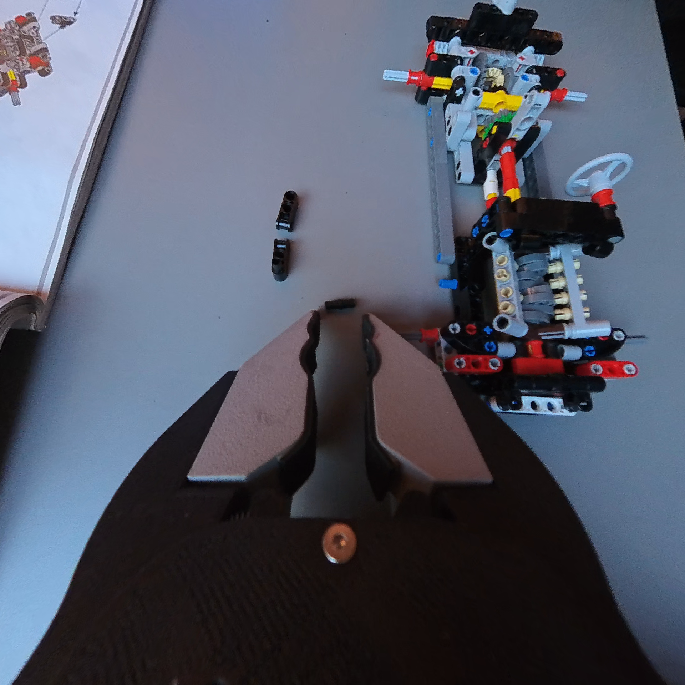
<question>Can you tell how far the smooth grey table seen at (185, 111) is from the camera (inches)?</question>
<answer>About 7.1 inches.</answer>
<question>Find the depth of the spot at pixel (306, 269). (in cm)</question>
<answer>16.2 centimeters, roughly.</answer>
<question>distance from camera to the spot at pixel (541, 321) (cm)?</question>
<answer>Roughly 13.3 centimeters from the viewpoint.</answer>
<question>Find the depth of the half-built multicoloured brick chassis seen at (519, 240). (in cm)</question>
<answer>12.5 centimeters.</answer>
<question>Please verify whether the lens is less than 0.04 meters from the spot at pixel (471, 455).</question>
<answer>No.</answer>
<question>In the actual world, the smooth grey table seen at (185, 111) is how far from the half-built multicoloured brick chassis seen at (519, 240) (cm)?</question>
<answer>I'd say 21.0 centimeters.</answer>
